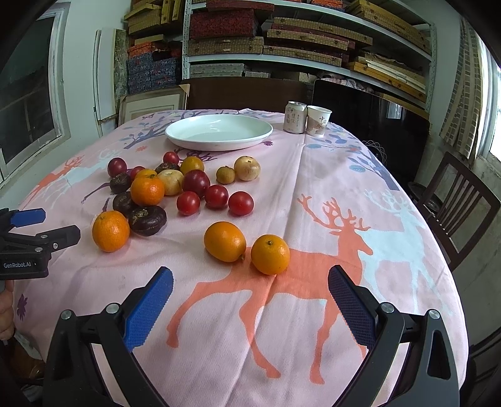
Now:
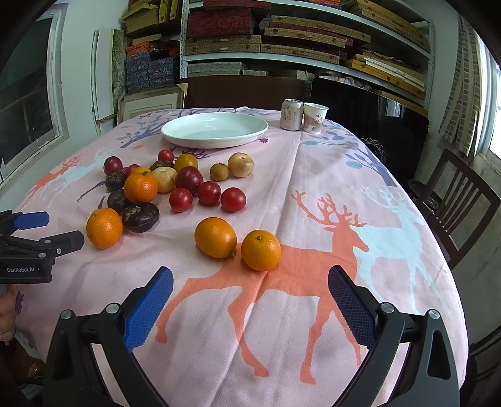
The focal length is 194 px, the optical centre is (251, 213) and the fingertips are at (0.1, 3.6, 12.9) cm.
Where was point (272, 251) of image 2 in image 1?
[282, 255]
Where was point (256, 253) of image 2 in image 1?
[266, 257]
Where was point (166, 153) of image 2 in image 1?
[171, 155]
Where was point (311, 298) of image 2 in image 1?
[318, 301]
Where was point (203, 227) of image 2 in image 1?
[212, 231]
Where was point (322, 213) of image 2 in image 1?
[328, 217]
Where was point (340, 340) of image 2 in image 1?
[346, 342]
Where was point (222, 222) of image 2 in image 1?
[231, 227]
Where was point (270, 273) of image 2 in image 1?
[279, 277]
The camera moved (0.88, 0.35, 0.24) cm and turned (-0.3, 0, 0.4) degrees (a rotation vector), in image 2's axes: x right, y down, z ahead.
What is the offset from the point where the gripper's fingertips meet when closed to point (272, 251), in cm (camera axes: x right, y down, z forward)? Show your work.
Match in image 1: (282, 255)
Lens distortion: small
Without the rotation = (282, 255) rotated by (0.3, 0, -0.4) degrees = (282, 254)
Shift in x = 282 - 272 = 10 px
Pixels from centre = 282 - 251 = 31 px
Depth = (focal length * move right - pixels from centre * move ahead) / shift = (194 * 0.88 - 31 * 0.24) / 10 = (170.72 - 7.44) / 10 = 163.28 / 10 = 16.3 cm
Right of the camera = (x - centre x) * depth / focal length = (272 - 251) * 16.3 / 194 = 1.8 cm
Down from the camera = (y - centre y) * depth / focal length = (251 - 213) * 16.3 / 194 = 3.2 cm
Offset = (right, down, depth) - fingertips = (1.8, 3.2, 16.3) - (0.1, 3.6, 12.9) = (1.7, -0.4, 3.4) cm
If I closed now, would that point be between the fingertips? no
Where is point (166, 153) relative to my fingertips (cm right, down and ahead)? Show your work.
Match in image 1: (171, 155)
Lens distortion: too large to triangulate
Estimated depth ≈ 29.7 cm
Right of the camera ≈ -14.6 cm
Down from the camera ≈ -10.3 cm
Offset = (right, down, depth) - fingertips = (-14.6, -10.3, 29.7) - (0.1, 3.6, 12.9) = (-14.7, -13.9, 16.8) cm
If I closed now, would that point be between the fingertips? no
